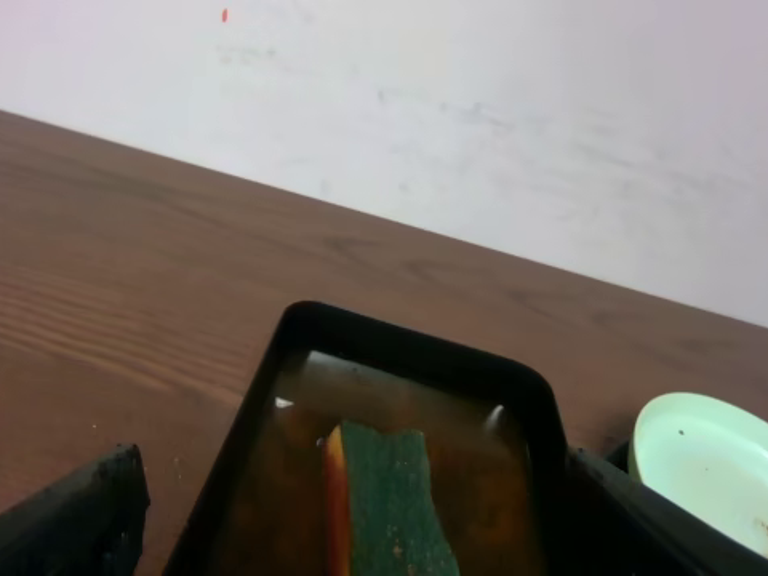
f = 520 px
(1) Camera distance of the sponge at column 386, row 496?
Options: 0.165 metres | 0.256 metres
Solution: 0.256 metres
(2) Determine the lateral and vertical displacement of the end effector required to align it with the sponge at column 386, row 496 in the gripper's own frame.
Options: 0.017 metres right and 0.133 metres down | 0.017 metres right and 0.133 metres up
Solution: 0.017 metres right and 0.133 metres down
